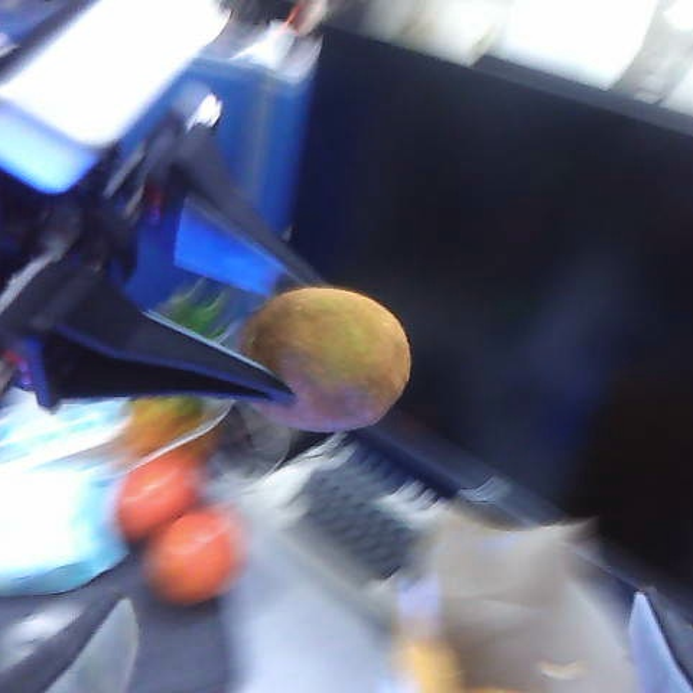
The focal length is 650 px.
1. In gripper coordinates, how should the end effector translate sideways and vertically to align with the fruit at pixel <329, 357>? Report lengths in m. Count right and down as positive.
[-0.035, 0.044]
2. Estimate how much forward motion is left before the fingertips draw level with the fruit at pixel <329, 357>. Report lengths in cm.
13.4
